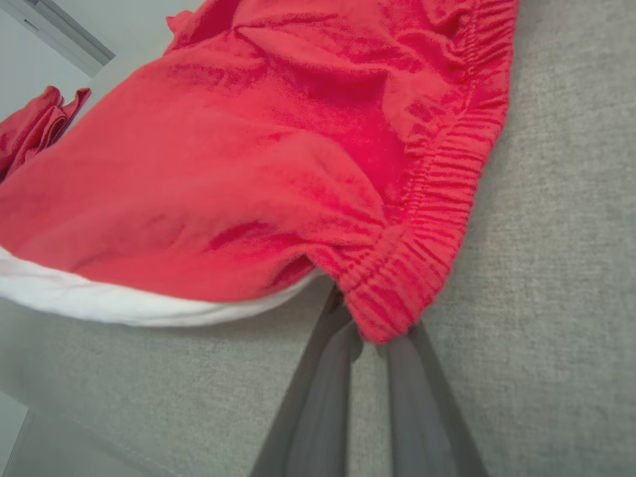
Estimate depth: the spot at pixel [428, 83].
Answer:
11.4 centimeters.
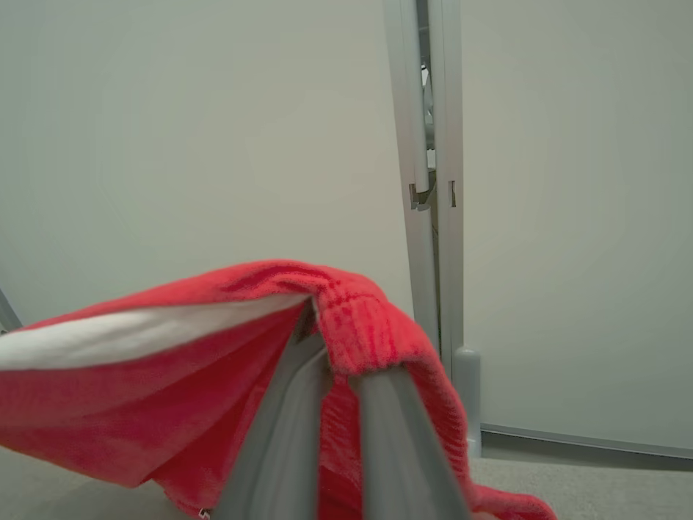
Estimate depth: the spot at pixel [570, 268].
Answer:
47.9 centimeters.
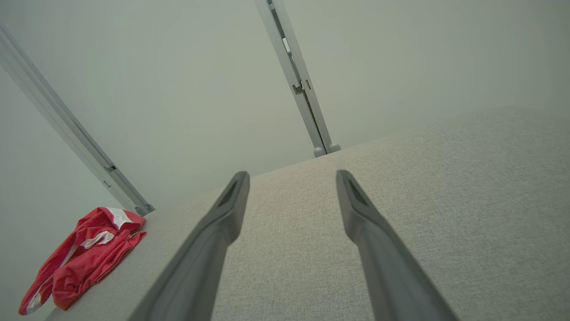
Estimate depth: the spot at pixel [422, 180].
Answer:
32.9 centimeters.
